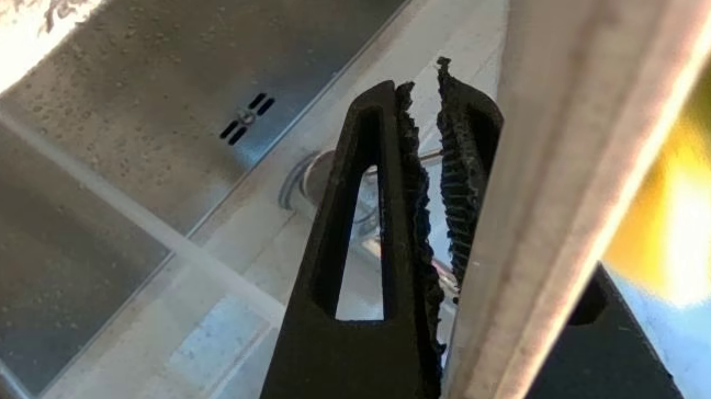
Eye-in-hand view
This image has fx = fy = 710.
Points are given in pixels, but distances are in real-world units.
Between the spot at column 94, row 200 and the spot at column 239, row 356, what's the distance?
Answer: It's about 16.6cm.
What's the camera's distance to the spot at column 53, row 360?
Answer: Roughly 47.7cm from the viewpoint.
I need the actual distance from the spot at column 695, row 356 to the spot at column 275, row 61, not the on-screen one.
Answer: Roughly 40.3cm.
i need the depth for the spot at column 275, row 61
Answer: That's 56.0cm.
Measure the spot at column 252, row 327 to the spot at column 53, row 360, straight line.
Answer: Estimated: 15.1cm.
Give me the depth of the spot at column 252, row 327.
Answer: Its depth is about 57.1cm.
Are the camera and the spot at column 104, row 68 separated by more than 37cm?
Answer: Yes.
